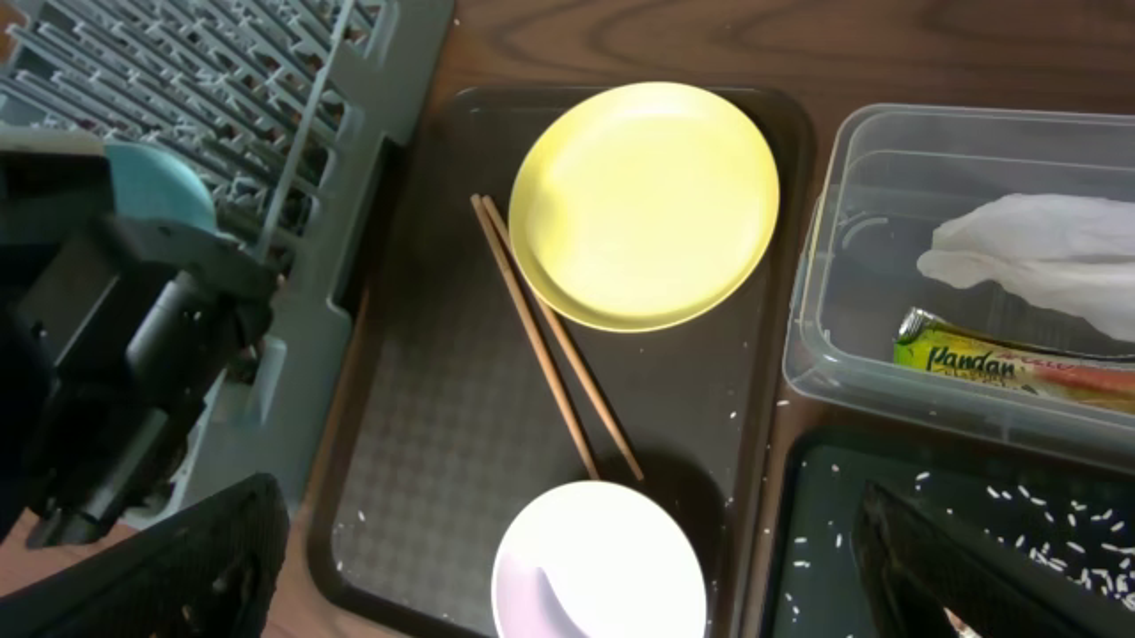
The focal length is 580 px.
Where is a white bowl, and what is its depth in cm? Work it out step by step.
Position in the image: (596, 569)
Edge pixels: (495, 560), (696, 560)
Size in pixels = 696 − 495 = 201 px
Physical size ≈ 11.3 cm
Distance = focal length × physical size / size in pixels = 580 × 11.3 / 201 = 32.6 cm
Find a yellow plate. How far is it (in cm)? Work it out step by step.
Position in the image: (644, 204)
Edge pixels: (511, 207), (777, 207)
Size in pixels = 777 − 511 = 266 px
Physical size ≈ 18.4 cm
Distance = focal length × physical size / size in pixels = 580 × 18.4 / 266 = 40.1 cm
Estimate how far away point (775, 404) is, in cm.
35.1
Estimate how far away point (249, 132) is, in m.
0.525
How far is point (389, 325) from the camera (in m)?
0.450
